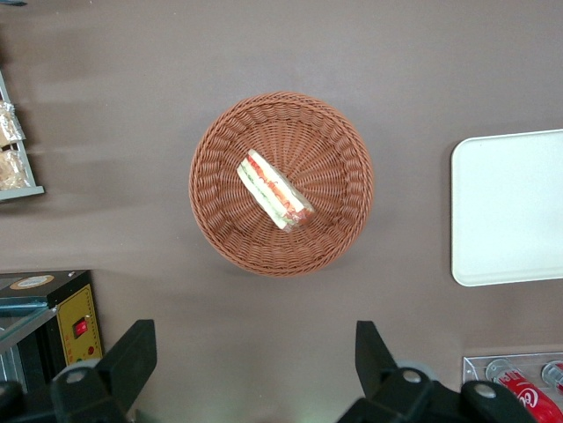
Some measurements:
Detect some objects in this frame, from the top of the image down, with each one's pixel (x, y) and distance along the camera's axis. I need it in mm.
- brown wicker basket: [319, 151]; 568 mm
- plastic wrapped bread: [13, 174]; 564 mm
- light gray rack: [33, 189]; 575 mm
- white tray: [508, 190]; 590 mm
- plastic wrapped bread: [285, 205]; 483 mm
- black and yellow machine: [49, 323]; 519 mm
- red soda can: [502, 372]; 648 mm

